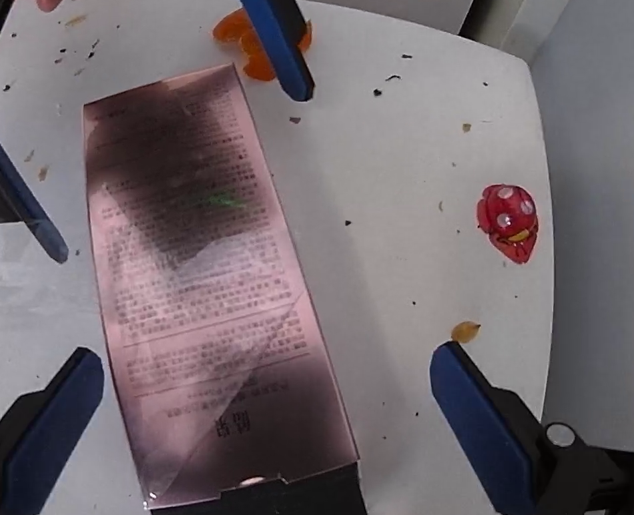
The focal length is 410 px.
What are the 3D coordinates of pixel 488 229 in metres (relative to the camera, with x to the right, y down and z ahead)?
(0.071, -0.011, 0.160)

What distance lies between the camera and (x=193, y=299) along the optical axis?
0.102 metres

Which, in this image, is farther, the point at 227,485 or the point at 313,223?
the point at 313,223

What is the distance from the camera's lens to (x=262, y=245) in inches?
4.31

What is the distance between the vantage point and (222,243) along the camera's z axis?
108mm

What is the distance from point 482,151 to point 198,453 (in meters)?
0.165

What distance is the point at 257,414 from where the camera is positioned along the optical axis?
94 millimetres

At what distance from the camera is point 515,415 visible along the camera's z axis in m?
0.073

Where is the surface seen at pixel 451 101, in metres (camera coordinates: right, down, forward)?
(0.067, -0.074, 0.182)

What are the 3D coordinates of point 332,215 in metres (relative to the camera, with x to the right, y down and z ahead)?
(0.006, -0.015, 0.149)

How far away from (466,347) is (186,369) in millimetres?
98

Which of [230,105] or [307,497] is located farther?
[230,105]

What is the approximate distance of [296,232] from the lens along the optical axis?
0.144 m

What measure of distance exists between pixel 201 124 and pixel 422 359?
0.351 feet

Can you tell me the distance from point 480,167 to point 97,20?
0.677 feet

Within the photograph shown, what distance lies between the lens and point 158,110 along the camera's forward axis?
0.395ft

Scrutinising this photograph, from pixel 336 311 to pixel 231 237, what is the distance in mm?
48

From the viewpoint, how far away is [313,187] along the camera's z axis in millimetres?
152

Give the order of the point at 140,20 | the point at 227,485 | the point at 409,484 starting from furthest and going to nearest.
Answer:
the point at 140,20 > the point at 409,484 > the point at 227,485

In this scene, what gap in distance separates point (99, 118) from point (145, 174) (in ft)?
0.099

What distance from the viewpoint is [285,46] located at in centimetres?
10.4

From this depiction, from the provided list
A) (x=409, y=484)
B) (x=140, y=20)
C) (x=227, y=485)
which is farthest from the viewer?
(x=140, y=20)

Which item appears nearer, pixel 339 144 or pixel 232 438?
pixel 232 438
